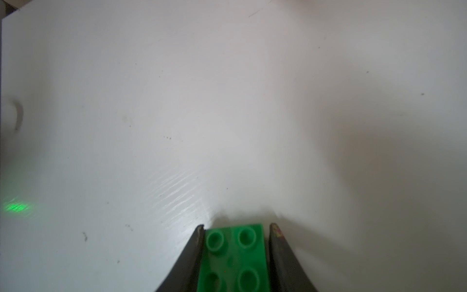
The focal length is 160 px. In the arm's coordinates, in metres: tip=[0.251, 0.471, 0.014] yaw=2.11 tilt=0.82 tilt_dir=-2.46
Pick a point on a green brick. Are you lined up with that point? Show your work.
Green brick: at (234, 266)
Going straight down, the gripper lands at: (238, 236)
Error right in the image ≈ 0.000 m
Error up in the image ≈ -0.010 m
Image right, in the arm's axes = (cos(yaw), sin(yaw)) = (cos(2.11), sin(2.11)) = (-0.513, 0.858)
Image up, in the arm's axes = (-sin(yaw), cos(yaw)) = (-0.858, -0.513)
Move = error right × image right + error up × image up = 0.000 × (-0.513, 0.858) + (-0.010) × (-0.858, -0.513) = (0.009, 0.005) m
New position = tip + move = (0.251, 0.471) + (0.009, 0.005) = (0.260, 0.476) m
Distance to move = √(0.009² + 0.005²) = 0.010 m
Lined up (within 0.02 m)? 0.010 < 0.02, so yes
